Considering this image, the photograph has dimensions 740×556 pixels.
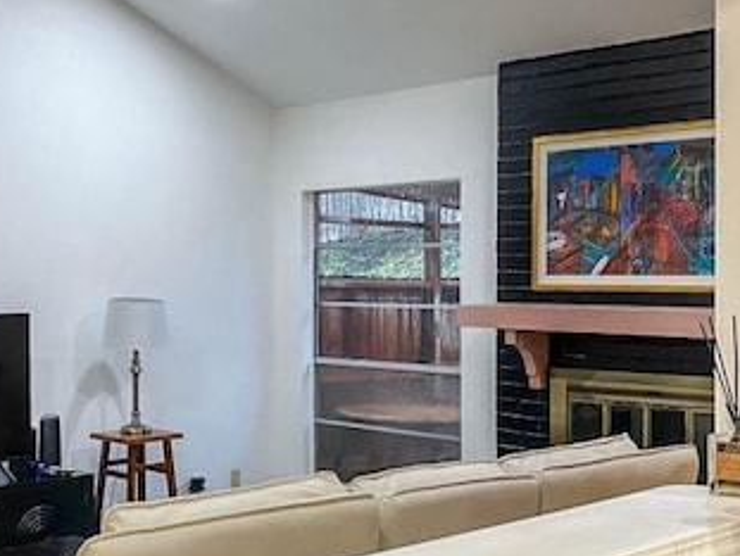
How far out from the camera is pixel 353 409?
22.3 ft

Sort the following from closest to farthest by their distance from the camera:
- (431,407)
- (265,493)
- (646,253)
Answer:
(265,493) → (646,253) → (431,407)

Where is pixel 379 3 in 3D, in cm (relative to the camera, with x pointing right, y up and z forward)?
(4, 129, 561)

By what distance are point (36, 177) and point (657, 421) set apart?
3.21 meters

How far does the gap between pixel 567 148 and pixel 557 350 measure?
94cm

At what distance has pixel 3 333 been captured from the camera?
5.42m

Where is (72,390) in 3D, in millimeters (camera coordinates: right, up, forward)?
(-1550, -589, 5957)

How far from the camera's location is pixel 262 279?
7063 millimetres

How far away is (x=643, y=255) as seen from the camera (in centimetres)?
529

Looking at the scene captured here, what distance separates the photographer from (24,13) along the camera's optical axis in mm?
5805

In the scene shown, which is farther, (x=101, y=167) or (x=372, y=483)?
(x=101, y=167)

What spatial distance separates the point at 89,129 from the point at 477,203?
2.06 meters

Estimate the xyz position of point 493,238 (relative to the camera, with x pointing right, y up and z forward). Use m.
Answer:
(0.61, 0.19, 5.96)

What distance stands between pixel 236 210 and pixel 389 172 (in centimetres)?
98

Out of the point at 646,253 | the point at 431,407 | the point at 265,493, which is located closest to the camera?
the point at 265,493

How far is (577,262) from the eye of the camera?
553 centimetres

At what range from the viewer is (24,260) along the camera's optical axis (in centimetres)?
578

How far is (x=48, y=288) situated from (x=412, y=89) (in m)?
2.20

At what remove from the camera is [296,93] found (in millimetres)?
6823

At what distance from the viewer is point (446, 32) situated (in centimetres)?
570

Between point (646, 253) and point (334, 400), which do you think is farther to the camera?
point (334, 400)

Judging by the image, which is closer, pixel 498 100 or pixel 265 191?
pixel 498 100

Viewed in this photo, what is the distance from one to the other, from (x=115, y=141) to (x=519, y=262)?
2.24m
